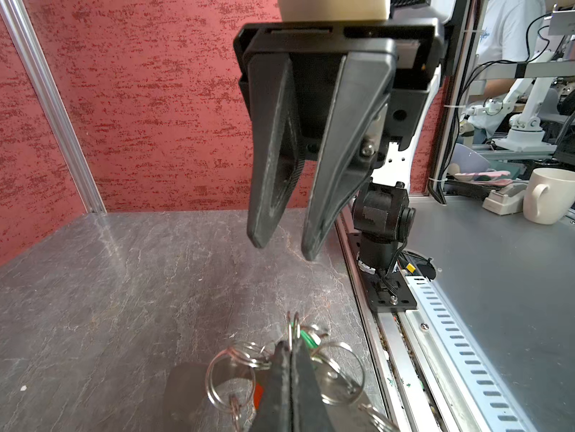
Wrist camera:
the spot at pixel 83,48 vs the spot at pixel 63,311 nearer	spot at pixel 63,311
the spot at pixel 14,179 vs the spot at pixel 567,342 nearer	spot at pixel 567,342
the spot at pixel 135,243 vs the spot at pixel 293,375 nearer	spot at pixel 293,375
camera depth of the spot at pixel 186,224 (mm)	622
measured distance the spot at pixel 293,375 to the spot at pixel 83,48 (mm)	827
